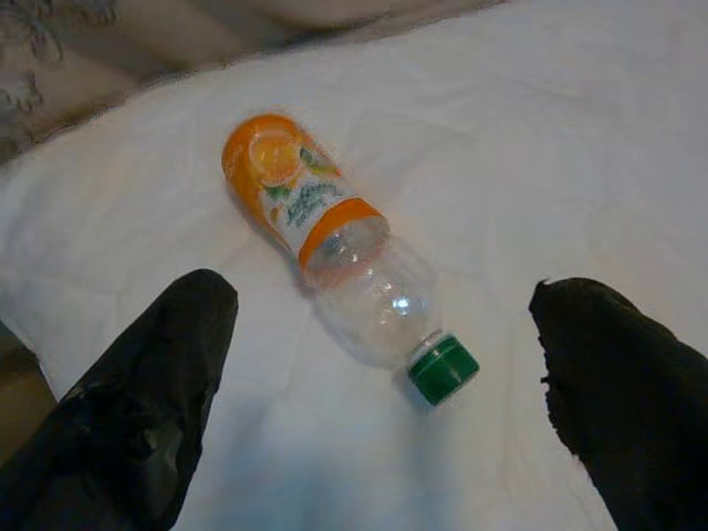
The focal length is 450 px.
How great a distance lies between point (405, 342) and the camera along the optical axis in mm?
228

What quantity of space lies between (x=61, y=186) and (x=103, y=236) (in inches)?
2.02

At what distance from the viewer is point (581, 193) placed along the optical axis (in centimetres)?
32.0

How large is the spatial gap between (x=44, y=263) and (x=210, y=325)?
0.240 metres

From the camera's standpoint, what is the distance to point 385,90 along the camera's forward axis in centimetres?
35.2

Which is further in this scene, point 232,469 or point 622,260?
point 622,260

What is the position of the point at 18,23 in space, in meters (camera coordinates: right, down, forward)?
(-0.206, -0.145, 0.275)

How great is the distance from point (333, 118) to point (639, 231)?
0.229 meters

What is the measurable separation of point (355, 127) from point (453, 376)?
0.202 meters

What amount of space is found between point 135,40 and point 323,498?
12.89 inches

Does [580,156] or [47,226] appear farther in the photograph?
[580,156]

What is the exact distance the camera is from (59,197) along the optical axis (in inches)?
11.06

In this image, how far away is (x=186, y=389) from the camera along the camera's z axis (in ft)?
0.239

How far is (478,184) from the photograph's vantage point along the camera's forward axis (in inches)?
12.24

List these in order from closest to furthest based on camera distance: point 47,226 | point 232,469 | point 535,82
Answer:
point 232,469 < point 47,226 < point 535,82

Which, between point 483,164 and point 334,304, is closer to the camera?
point 334,304

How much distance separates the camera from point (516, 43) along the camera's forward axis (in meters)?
0.410

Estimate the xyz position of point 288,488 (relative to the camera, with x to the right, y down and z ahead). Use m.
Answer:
(-0.031, 0.107, 0.210)

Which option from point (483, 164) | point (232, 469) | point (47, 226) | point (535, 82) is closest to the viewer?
point (232, 469)

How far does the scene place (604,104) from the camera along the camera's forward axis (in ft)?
1.242

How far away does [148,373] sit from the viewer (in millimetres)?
65

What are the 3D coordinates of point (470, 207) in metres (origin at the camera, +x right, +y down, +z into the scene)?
(0.078, -0.036, 0.299)

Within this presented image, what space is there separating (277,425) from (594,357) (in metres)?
0.175
